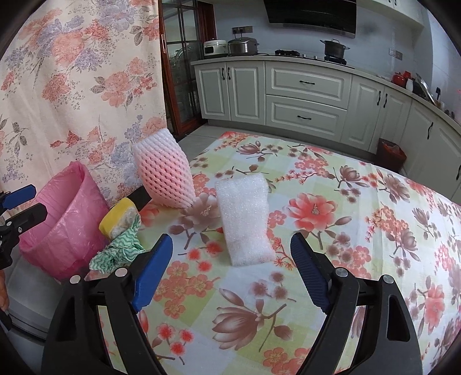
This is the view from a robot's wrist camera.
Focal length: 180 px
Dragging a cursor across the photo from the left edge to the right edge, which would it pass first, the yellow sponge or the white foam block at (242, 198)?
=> the yellow sponge
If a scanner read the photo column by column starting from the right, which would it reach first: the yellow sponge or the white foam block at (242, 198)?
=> the white foam block
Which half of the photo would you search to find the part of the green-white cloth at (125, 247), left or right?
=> left
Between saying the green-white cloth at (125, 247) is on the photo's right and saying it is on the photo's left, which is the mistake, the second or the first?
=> the first
